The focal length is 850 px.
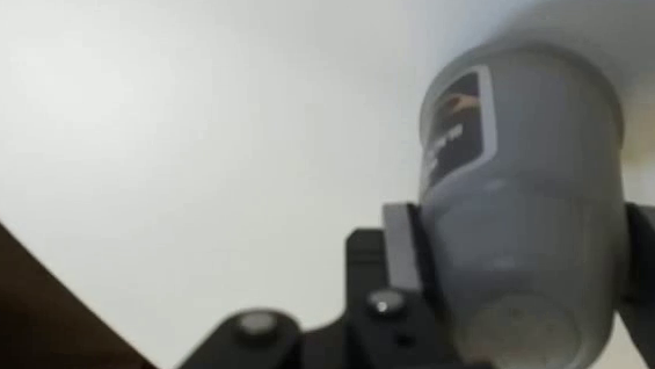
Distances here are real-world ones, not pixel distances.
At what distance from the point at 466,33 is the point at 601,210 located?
0.251 feet

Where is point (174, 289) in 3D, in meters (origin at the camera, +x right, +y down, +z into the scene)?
(-0.047, 0.033, 0.268)

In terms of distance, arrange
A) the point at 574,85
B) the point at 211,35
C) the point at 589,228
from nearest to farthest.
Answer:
the point at 589,228 < the point at 574,85 < the point at 211,35

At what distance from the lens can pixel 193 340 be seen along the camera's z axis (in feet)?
0.91

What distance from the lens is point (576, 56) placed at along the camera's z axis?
0.20m

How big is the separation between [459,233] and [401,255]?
1.1cm

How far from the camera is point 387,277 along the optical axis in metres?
0.14

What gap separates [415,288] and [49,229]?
16.8 cm

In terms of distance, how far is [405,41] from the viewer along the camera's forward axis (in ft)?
0.70

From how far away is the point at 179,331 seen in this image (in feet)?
0.90

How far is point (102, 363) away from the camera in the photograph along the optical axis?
4.437 feet

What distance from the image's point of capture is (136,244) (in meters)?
0.26

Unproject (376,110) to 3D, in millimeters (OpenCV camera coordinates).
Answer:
(13, -20, 225)

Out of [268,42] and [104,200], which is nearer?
[268,42]

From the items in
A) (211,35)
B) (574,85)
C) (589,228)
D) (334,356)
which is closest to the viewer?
(334,356)

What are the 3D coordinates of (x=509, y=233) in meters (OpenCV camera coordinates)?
(0.030, 0.008, 0.139)

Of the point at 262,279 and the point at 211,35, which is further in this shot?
the point at 262,279

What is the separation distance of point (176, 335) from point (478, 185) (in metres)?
0.16

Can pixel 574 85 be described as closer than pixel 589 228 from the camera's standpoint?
No

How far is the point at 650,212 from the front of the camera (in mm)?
159

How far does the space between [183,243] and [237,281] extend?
2.0 centimetres

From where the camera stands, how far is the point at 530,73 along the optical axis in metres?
0.17

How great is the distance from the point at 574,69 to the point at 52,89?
0.14 meters
